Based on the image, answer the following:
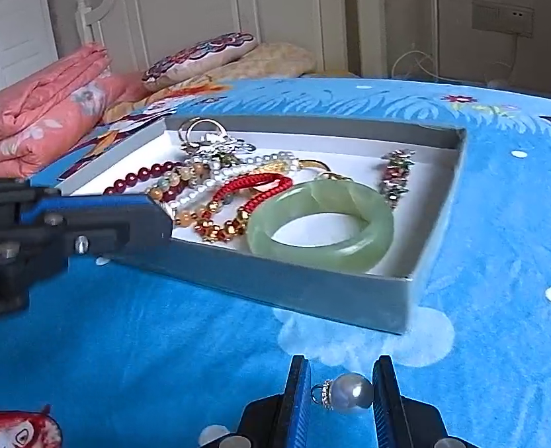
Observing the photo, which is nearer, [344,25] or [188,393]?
[188,393]

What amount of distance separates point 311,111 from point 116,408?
36.0cm

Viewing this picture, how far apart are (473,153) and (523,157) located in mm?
43

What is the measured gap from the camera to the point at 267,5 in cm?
124.6

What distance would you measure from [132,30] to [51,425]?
6.061ft

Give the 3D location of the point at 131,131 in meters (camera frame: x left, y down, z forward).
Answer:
(0.192, -0.124, 0.509)

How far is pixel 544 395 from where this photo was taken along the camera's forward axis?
12.0 cm

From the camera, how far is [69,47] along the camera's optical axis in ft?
6.52

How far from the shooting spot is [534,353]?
0.14m

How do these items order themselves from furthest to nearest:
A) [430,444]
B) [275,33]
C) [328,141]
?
[275,33]
[328,141]
[430,444]

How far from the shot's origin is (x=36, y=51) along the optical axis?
1.95 metres

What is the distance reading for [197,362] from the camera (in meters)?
0.17

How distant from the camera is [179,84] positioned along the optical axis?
3.648ft

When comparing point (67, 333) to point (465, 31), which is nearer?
point (67, 333)

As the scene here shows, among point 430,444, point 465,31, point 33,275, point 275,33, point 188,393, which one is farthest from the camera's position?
point 275,33

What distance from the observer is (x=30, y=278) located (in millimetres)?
104

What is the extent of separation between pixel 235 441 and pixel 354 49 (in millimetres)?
1283

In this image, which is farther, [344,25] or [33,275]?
[344,25]

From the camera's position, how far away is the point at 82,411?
15.6 centimetres

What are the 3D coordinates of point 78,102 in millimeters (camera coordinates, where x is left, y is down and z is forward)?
(643, -400, 1169)

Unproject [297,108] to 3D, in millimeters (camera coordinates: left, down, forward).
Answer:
(-22, -130, 449)

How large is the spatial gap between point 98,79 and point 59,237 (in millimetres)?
1375

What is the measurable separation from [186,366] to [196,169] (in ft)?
0.56
